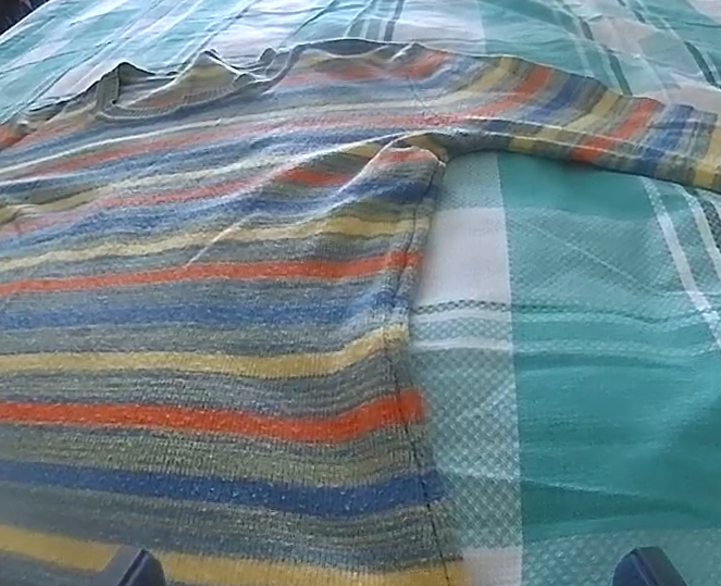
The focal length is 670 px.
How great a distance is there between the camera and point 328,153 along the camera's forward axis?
1.117 feet

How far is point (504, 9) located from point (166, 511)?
57.5 cm

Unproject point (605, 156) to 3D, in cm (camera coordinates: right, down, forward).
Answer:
(12.3, -7.2, 32.2)

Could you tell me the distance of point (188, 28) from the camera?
67.1cm

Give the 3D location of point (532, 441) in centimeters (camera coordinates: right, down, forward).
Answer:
(4.8, 4.1, 18.1)

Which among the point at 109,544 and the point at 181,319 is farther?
the point at 181,319

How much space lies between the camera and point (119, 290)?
0.875 ft

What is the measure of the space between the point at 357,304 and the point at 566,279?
0.079 m

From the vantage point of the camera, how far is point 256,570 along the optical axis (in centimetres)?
15.7

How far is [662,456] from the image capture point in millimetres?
169

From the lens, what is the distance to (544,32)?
52.2 centimetres

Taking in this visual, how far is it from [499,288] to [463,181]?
9.3cm

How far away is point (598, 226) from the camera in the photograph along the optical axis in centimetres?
27.5

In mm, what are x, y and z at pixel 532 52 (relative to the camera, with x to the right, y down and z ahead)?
(130, -188, 484)

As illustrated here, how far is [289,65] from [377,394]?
353 mm

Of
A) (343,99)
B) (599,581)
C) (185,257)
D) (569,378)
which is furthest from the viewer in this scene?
(343,99)

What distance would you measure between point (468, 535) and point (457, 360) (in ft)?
0.210

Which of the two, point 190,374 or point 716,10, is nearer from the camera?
point 190,374

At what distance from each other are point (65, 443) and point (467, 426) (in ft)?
0.413

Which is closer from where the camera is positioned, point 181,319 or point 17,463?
point 17,463

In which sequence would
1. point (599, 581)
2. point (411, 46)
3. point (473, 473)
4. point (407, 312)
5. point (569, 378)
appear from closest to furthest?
point (599, 581) → point (473, 473) → point (569, 378) → point (407, 312) → point (411, 46)

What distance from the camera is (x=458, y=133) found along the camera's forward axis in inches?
13.63

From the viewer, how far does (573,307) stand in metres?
0.228
